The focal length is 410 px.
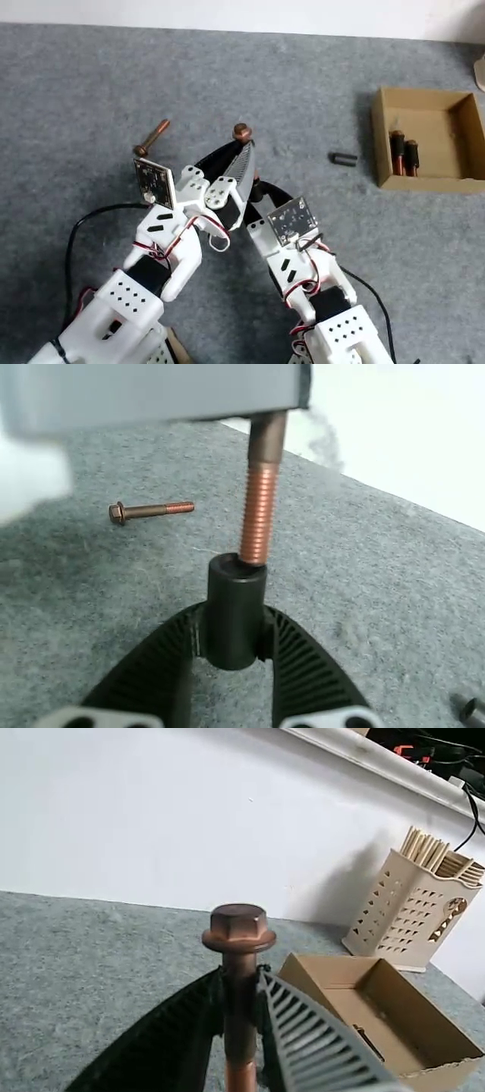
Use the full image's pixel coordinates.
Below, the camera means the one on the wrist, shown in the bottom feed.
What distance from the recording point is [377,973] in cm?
50.6

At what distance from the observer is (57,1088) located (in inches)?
10.08

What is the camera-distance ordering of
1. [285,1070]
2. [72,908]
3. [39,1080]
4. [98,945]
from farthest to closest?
[72,908]
[98,945]
[39,1080]
[285,1070]

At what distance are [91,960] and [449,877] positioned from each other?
1.564 feet

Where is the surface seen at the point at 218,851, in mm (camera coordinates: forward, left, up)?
(506, 30, 71)

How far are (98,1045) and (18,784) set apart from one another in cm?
24.3

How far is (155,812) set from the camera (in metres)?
0.444

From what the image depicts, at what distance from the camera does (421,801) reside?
24.53 inches

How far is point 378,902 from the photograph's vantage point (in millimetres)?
595

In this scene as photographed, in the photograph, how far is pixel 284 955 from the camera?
52.4 centimetres

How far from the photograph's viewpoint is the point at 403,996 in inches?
18.60

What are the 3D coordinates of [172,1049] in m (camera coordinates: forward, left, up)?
(0.094, 0.016, -0.032)

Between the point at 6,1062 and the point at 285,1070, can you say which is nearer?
the point at 285,1070

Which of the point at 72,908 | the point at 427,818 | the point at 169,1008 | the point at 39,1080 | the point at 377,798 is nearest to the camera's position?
the point at 169,1008

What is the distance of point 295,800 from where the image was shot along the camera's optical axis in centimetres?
51.9

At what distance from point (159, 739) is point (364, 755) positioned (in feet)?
0.818

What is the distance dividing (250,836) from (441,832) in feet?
1.209

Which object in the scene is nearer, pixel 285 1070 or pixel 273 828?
pixel 285 1070

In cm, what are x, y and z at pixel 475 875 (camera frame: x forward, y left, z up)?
(58.4, -33.4, 5.0)

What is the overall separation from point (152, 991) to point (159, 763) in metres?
0.225

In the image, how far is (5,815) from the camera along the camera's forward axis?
1.255 ft

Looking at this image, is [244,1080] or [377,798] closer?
[244,1080]

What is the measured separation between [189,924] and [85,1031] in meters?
0.213
